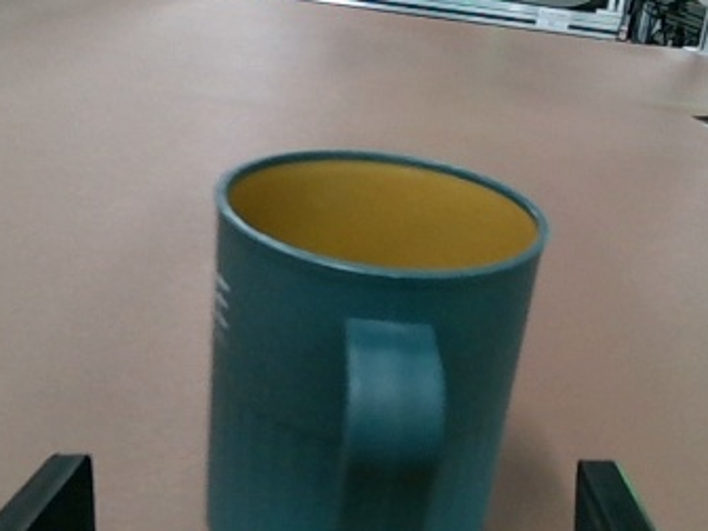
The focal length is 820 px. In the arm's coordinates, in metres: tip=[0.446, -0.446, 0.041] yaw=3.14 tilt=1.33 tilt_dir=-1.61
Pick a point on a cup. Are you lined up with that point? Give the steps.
Cup: pixel (376, 270)
Where the gripper would land if lowered straight down: (338, 473)
Error right in the image ≈ 0.004 m
Error up in the image ≈ 0.012 m
Image right, in the arm's axes = (cos(yaw), sin(yaw)) = (cos(3.14), sin(3.14)) = (-1.000, 0.002)
Image up, in the arm's axes = (-sin(yaw), cos(yaw)) = (-0.002, -1.000)
Move = error right × image right + error up × image up = 0.004 × (-1.000, 0.002) + 0.012 × (-0.002, -1.000) = (-0.004, -0.012) m
New position = tip + move = (0.446, -0.446) + (-0.004, -0.012) = (0.442, -0.458) m
Length of the move = √((-0.004)² + (-0.012)²) = 0.013 m
Lined up (within 0.02 m)? 0.013 < 0.02, so yes
